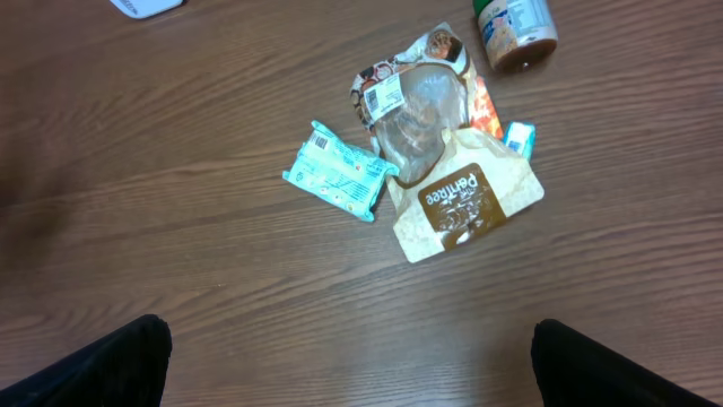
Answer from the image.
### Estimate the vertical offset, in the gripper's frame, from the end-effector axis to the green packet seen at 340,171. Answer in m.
0.070 meters down

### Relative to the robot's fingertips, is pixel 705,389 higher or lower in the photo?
Lower

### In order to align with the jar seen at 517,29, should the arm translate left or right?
Right

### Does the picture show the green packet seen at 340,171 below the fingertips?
No

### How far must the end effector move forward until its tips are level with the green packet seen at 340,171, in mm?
321 millimeters

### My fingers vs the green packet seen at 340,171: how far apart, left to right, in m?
0.022 meters to the left

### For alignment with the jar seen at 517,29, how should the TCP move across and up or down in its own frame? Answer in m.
0.151 meters to the right, 0.076 meters up

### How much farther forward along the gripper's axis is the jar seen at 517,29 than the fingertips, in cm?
31.6 centimeters

